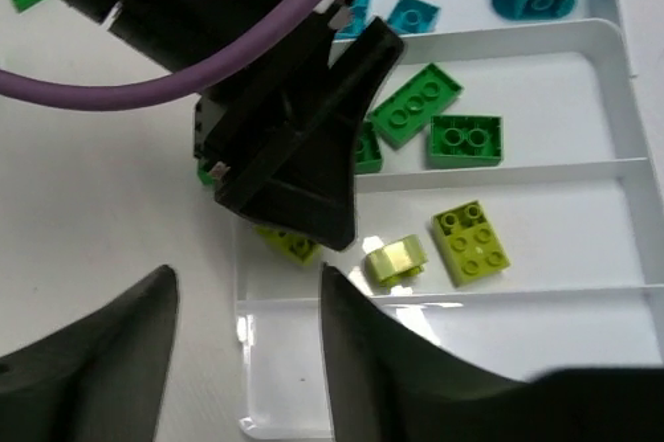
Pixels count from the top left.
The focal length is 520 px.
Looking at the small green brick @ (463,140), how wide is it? 4.7cm.
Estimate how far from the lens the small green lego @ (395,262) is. 32.1cm.
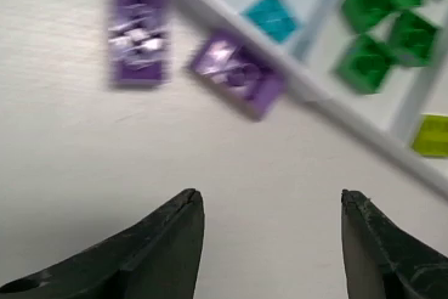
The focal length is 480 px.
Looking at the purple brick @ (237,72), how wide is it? 3.4cm.
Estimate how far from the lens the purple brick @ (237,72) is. 31.2cm.
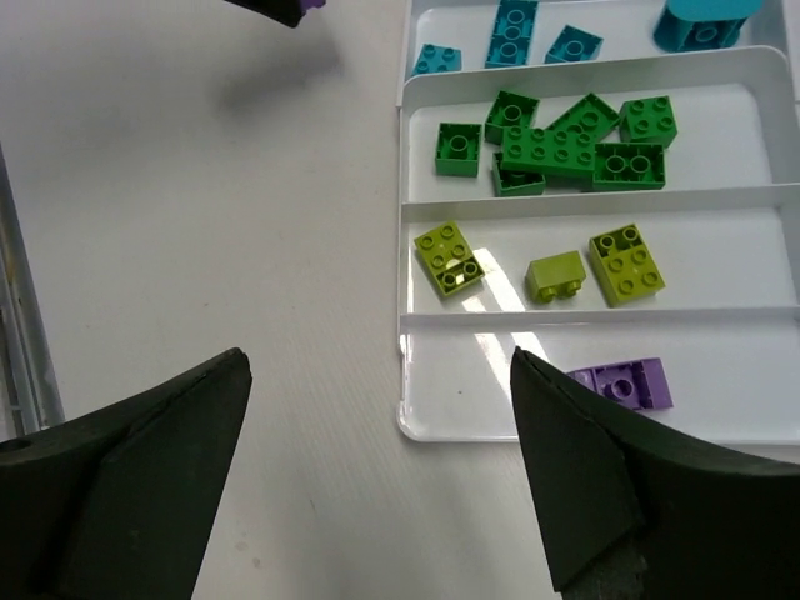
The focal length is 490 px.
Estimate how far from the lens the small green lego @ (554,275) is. 31.4cm.
